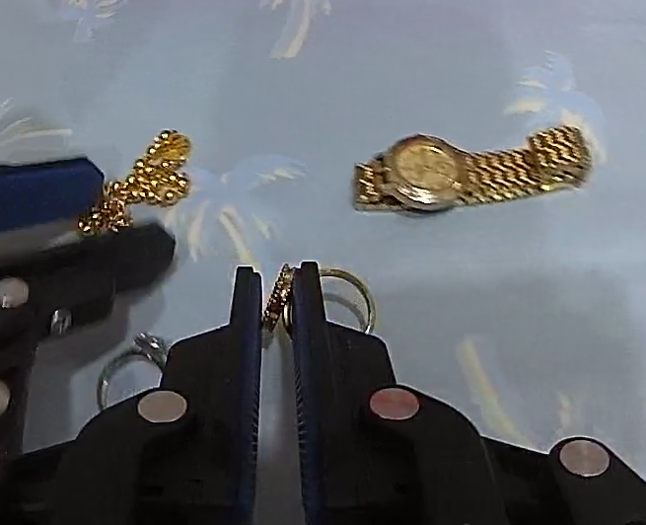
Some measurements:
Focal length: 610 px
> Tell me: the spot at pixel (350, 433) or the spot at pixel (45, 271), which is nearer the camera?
The spot at pixel (350, 433)
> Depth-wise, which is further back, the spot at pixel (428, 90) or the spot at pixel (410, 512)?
The spot at pixel (428, 90)
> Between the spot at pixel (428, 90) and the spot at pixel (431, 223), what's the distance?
0.048 metres
